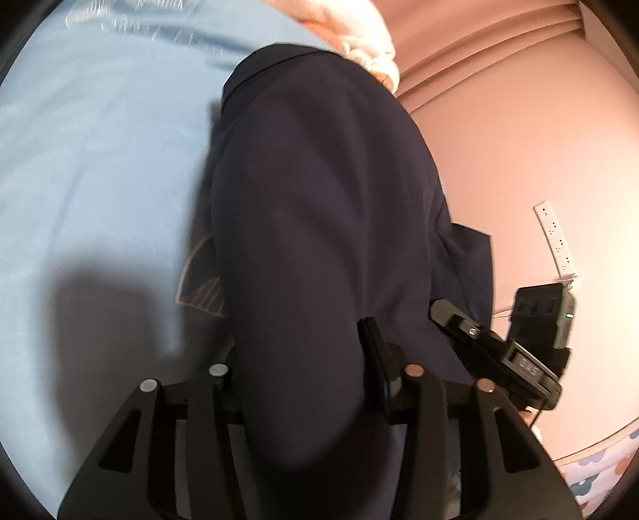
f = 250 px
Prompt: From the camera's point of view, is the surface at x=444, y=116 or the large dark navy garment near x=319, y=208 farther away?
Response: surface at x=444, y=116

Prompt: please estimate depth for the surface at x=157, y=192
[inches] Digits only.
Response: 4.8

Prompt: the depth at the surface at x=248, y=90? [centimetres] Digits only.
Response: 12.4

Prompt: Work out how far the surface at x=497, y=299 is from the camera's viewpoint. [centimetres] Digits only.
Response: 86.7

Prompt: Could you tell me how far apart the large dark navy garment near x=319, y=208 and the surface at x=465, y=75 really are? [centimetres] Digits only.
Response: 157.4

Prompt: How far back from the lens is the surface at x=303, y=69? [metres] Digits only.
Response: 0.116

